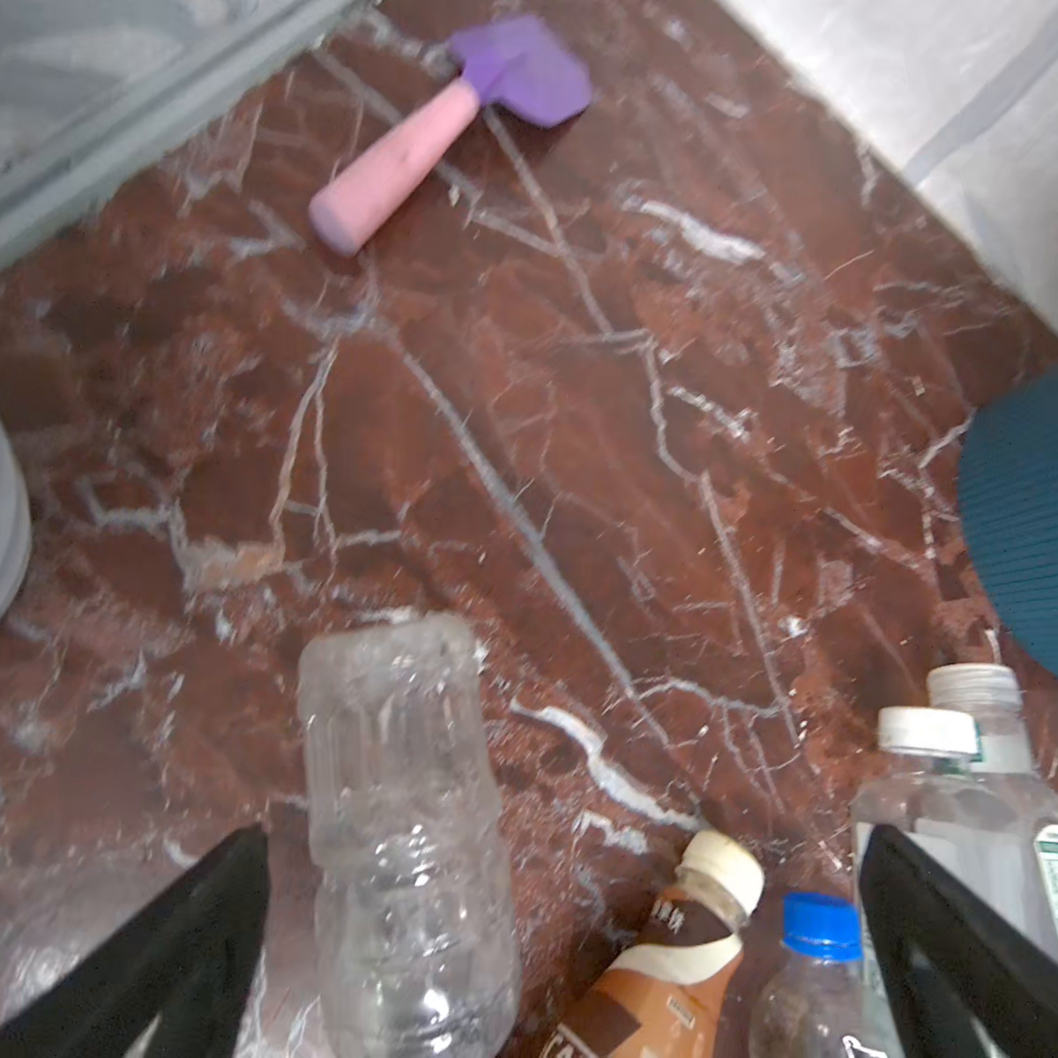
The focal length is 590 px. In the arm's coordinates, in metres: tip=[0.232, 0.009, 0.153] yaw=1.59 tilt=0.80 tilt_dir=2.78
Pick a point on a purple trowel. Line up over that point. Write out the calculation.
Purple trowel: pixel (521, 71)
Where the gripper would land: (441, 788)
Gap right in the image ≈ 0.036 m
Gap up in the image ≈ 0.330 m
Image right, in the arm's axes = (cos(yaw), sin(yaw)) = (cos(1.59), sin(1.59)) = (-0.019, 1.000)
Image up, in the arm's axes = (-sin(yaw), cos(yaw)) = (-1.000, -0.019)
Move = gap right * image right + gap up * image up = 0.036 * (-0.019, 1.000) + 0.330 * (-1.000, -0.019) = (-0.331, 0.030) m
Target = tip + move = (0.232, 0.009) + (-0.331, 0.030) = (-0.099, 0.039) m
Length of the move = sqrt((-0.331)^2 + 0.030^2) = 0.332 m
Lined up already (within 0.02 m)? 0.332 >= 0.02, so no
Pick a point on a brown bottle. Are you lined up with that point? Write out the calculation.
Brown bottle: pixel (650, 1008)
Where the gripper would land: (441, 788)
Gap right in the image ≈ 0.080 m
Gap up in the image ≈ -0.074 m
Image right, in the arm's axes = (cos(yaw), sin(yaw)) = (cos(1.59), sin(1.59)) = (-0.019, 1.000)
Image up, in the arm's axes = (-sin(yaw), cos(yaw)) = (-1.000, -0.019)
Move = gap right * image right + gap up * image up = 0.080 * (-0.019, 1.000) + (-0.074) * (-1.000, -0.019) = (0.072, 0.081) m
Target = tip + move = (0.232, 0.009) + (0.072, 0.081) = (0.304, 0.090) m
Length of the move = sqrt(0.072^2 + 0.081^2) = 0.108 m
Lined up (within 0.02 m)? 0.108 >= 0.02, so no
